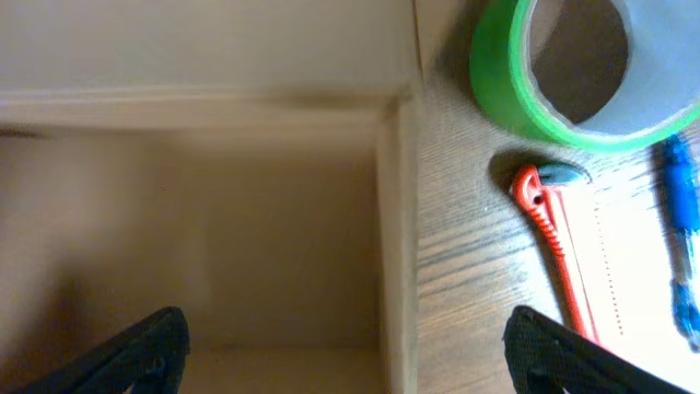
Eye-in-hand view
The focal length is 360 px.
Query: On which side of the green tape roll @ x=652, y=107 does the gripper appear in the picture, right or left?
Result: Left.
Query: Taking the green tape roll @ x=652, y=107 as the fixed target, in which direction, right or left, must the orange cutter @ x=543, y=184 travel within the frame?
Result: Right.
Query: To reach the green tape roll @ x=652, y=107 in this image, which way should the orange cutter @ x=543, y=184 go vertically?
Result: Up.
